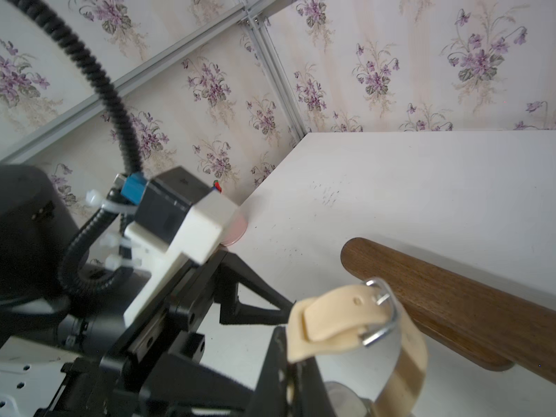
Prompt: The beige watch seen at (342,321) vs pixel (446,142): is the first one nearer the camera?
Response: yes

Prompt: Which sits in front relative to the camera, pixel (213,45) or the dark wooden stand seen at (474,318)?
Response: The dark wooden stand seen at (474,318) is closer.

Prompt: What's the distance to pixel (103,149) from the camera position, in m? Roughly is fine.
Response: Estimated at 0.56 m.

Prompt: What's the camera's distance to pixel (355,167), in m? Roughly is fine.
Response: It's about 0.58 m away.

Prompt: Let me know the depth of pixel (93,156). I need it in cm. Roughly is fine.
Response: Estimated at 55 cm.

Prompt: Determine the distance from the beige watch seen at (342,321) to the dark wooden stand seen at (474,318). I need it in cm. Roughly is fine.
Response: Estimated: 21 cm.

